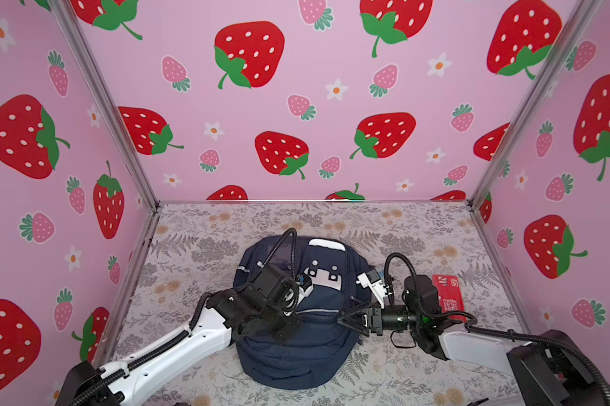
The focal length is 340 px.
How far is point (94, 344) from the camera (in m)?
0.932
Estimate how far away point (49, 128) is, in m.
0.765
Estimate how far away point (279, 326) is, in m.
0.705
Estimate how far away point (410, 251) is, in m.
1.109
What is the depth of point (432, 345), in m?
0.678
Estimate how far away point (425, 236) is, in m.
1.153
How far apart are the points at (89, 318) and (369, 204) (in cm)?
95.3
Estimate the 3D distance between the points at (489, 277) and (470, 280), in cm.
6.1
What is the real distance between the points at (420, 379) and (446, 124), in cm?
75.0
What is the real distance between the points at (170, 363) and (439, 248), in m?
0.924
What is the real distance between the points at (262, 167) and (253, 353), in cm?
63.1
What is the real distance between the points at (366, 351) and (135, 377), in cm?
61.8
